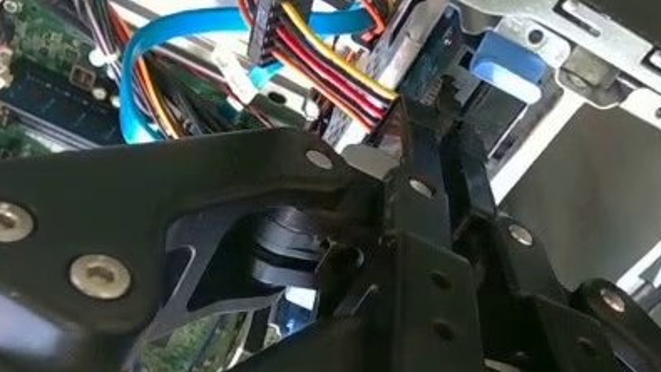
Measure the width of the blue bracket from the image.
1.0 cm.
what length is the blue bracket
1.7 cm.
